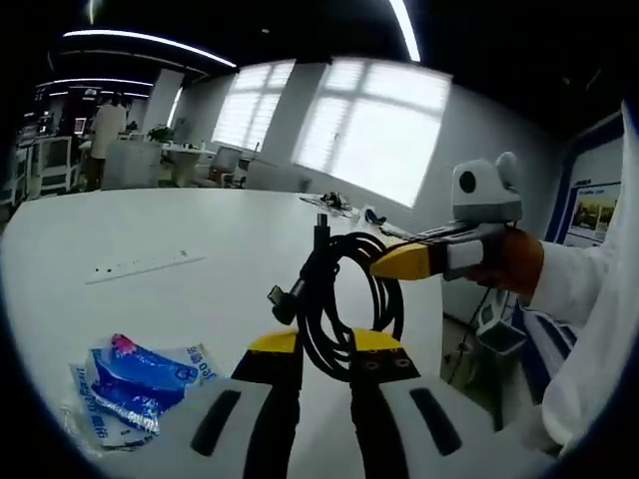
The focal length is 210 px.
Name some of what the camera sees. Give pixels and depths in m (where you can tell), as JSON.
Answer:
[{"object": "broad white table", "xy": [150, 224], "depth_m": 0.455}, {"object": "coiled black cable", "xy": [344, 299]}, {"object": "long white power strip", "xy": [145, 265], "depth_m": 0.313}]

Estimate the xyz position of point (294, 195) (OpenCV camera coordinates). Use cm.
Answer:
(-23.6, -31.7, 154.1)

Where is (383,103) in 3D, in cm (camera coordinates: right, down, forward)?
(70.2, -161.7, 209.8)

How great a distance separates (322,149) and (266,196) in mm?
1646

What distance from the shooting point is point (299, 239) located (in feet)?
2.49

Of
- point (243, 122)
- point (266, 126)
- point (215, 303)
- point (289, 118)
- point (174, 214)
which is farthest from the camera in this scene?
point (243, 122)

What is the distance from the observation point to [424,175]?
201.2 centimetres

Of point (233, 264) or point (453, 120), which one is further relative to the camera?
point (453, 120)

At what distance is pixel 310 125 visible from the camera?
2.60m

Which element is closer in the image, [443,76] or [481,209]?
[481,209]

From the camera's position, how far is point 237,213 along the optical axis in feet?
2.58

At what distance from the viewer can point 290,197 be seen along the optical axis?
1.42m

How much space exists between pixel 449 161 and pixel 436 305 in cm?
188.4

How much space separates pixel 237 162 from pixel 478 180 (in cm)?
307.1

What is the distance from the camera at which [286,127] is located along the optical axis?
2751 millimetres

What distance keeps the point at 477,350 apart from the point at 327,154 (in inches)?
109.85

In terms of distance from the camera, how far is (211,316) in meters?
0.30

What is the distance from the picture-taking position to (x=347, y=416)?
0.21 m
